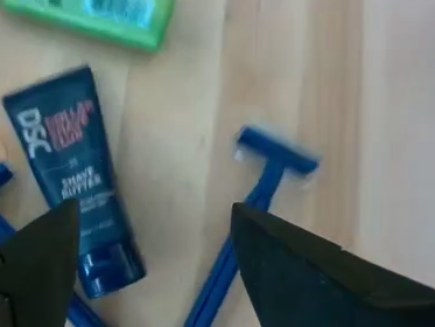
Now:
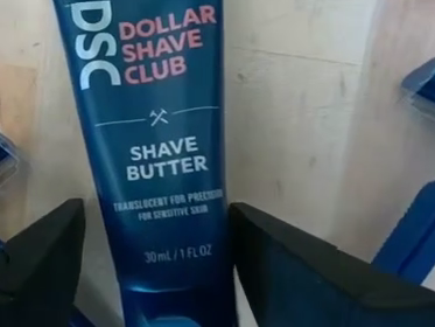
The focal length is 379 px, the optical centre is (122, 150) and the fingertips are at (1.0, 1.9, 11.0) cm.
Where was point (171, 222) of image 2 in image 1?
[89, 212]
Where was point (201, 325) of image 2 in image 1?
[110, 261]
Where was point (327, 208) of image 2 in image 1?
[200, 209]
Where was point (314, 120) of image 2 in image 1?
[188, 160]
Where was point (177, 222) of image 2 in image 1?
[92, 211]
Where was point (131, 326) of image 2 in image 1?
[81, 275]
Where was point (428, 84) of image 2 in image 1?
[242, 138]
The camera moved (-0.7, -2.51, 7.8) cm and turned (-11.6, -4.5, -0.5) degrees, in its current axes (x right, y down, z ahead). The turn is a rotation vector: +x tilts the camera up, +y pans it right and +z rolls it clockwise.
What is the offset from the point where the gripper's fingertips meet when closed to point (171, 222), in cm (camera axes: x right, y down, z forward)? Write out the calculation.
In image 1: (89, 212)
Lens distortion: small
With the camera's turn undone = (89, 212) rotated by (11.6, 4.5, 0.5) degrees = (119, 134)
Shift in y = 134 − 222 = -88 px
Pixels from centre = 134 − 150 = -16 px
Depth = (focal length × move down − pixels from centre × move ahead) ÷ shift = (379 × (-2.51) − (-16) × 7.8) ÷ (-88) = (-951.29 − (-124.8)) ÷ (-88) = -826.49 ÷ (-88) = 9.4 cm
Right of the camera = (x − centre x) × depth ÷ focal length = (171 − 122) × 9.4 ÷ 379 = 1.2 cm
Down from the camera = (y − centre y) × depth ÷ focal length = (222 − 150) × 9.4 ÷ 379 = 1.8 cm
From the fingertips = (right, down, depth) − fingertips = (1.2, 1.8, 9.4) − (1.0, 1.9, 11.0) = (0.2, -0.1, -1.6) cm
Is that point where the fingertips would close? yes
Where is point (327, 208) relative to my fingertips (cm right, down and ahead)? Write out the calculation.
In image 1: (200, 209)
Lens distortion: small
With the camera's turn undone = (200, 209) rotated by (11.6, 4.5, 0.5) degrees = (230, 133)
Shift in x = 230 − 327 = -97 px
Pixels from centre = 230 − 122 = 108 px
Depth = (focal length × move right − pixels from centre × move ahead) ÷ shift = (379 × (-0.7) − 108 × 7.8) ÷ (-97) = (-265.3 − 842.4) ÷ (-97) = -1107.7 ÷ (-97) = 11.4 cm
Right of the camera = (x − centre x) × depth ÷ focal length = (327 − 122) × 11.4 ÷ 379 = 6.2 cm
Down from the camera = (y − centre y) × depth ÷ focal length = (208 − 150) × 11.4 ÷ 379 = 1.7 cm
From the fingertips = (right, down, depth) − fingertips = (6.2, 1.7, 11.4) − (1.0, 1.9, 11.0) = (5.2, -0.2, 0.4) cm
Is that point where the fingertips would close? no
